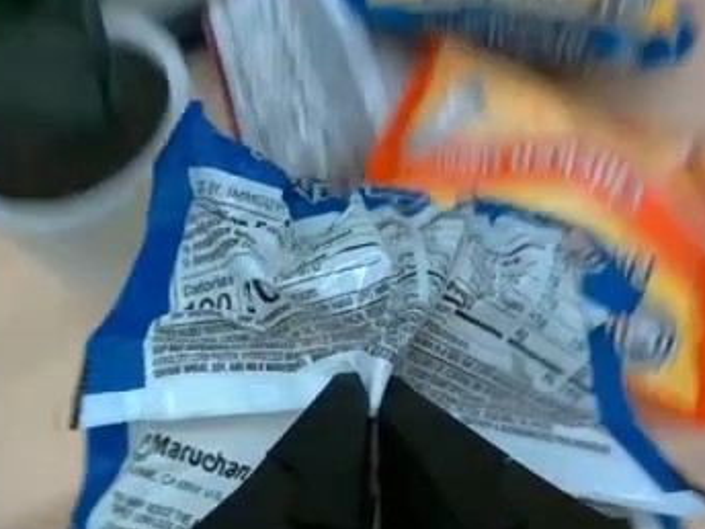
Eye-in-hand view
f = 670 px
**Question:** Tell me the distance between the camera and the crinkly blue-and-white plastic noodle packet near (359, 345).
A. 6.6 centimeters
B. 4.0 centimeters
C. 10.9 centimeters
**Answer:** C

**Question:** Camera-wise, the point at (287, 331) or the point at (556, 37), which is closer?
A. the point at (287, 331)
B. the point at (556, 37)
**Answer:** A

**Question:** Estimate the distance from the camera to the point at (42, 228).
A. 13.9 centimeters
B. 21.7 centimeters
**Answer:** B

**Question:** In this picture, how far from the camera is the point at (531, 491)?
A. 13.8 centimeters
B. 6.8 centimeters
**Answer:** B

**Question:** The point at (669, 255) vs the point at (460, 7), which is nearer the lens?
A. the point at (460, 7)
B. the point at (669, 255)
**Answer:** B

